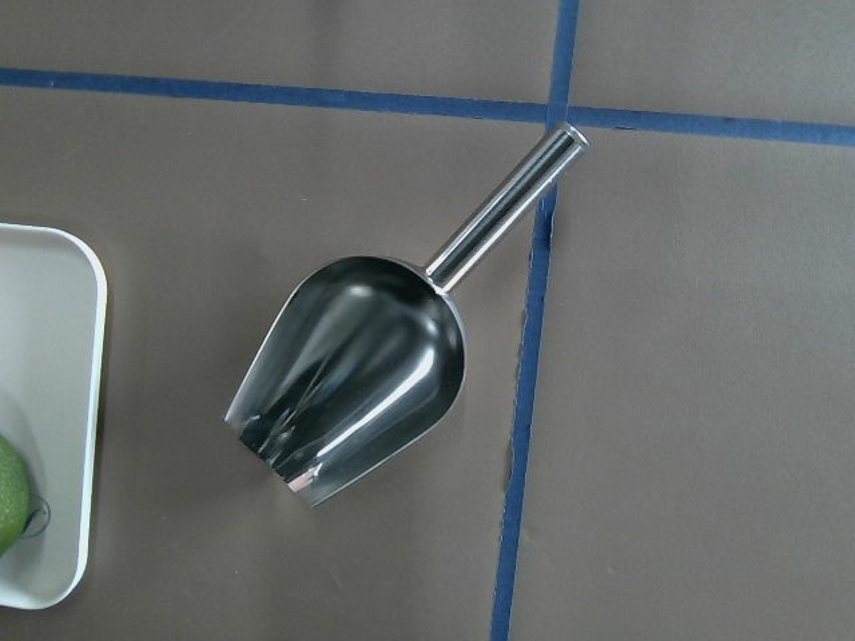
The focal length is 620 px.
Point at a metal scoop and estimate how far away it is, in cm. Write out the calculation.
Location: (357, 367)
Edges: (262, 459), (583, 138)
Span in pixels = √((583 − 262)² + (459 − 138)²) = 454 px
Actual span ≈ 23.4 cm
Depth = focal length × actual span ÷ span in pixels = 620 × 23.4 ÷ 454 = 32.0 cm
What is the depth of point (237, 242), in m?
0.351
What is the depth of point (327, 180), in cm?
34.4
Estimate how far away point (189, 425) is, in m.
0.360
